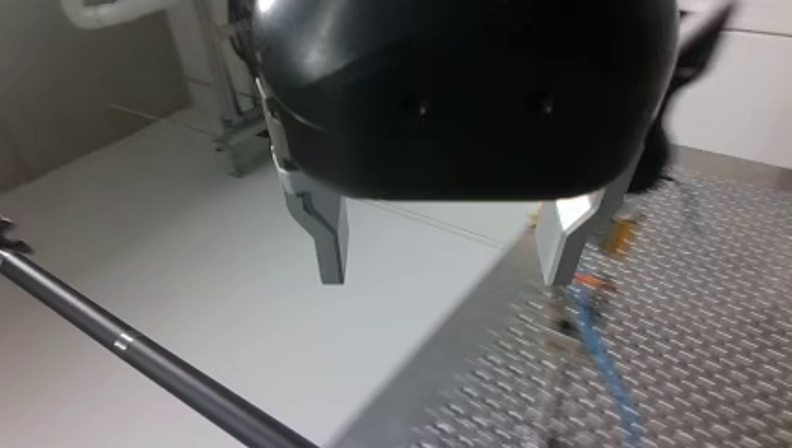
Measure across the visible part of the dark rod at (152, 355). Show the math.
Actual span ≈ 2.7 cm
Opposite edges: (143, 371), (159, 346)
Span in the image = sqrt((159 - 143)^2 + (371 - 346)^2) = 30 px
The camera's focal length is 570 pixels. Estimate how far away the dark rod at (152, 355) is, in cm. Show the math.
Depth = focal length * actual span / span in the image = 570 * 2.7 / 30 = 51.3 cm
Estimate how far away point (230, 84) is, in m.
1.99
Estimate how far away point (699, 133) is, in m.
0.76
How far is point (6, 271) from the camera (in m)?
0.65
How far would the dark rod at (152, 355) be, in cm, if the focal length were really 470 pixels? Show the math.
Depth = focal length * actual span / span in the image = 470 * 2.7 / 30 = 42.3 cm
